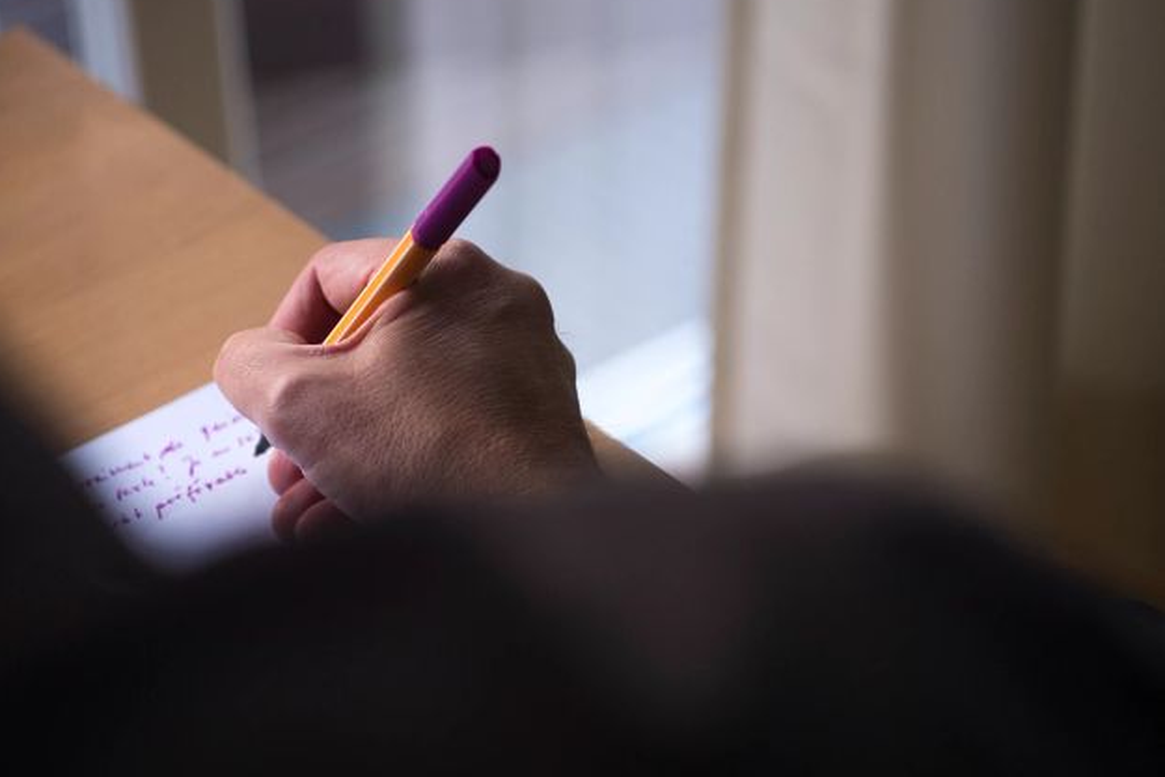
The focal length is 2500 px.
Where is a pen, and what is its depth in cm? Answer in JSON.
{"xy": [420, 243], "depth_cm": 91.7}
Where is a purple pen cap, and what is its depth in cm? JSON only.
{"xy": [457, 198], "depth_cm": 90.9}
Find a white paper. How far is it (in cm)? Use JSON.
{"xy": [179, 479], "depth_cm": 93.8}
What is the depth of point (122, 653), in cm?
50.7
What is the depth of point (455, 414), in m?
0.85
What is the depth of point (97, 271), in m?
1.06
